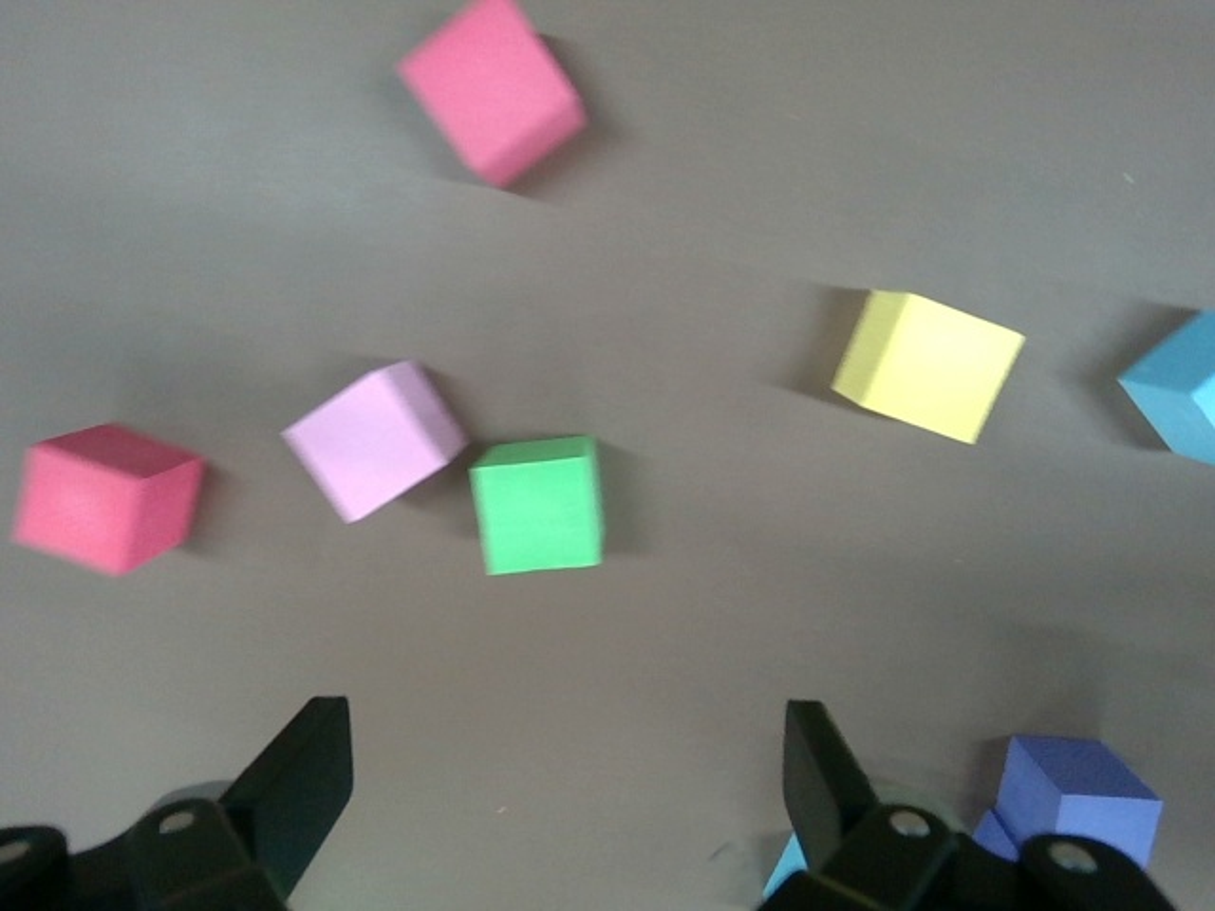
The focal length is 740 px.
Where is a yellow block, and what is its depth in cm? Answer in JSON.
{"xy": [925, 365], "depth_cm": 36.9}
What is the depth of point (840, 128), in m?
0.400
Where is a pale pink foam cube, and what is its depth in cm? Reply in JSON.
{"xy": [486, 80], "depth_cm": 34.5}
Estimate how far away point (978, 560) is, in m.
0.458
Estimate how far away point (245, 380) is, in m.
0.445
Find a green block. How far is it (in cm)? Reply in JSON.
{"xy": [534, 488], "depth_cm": 39.2}
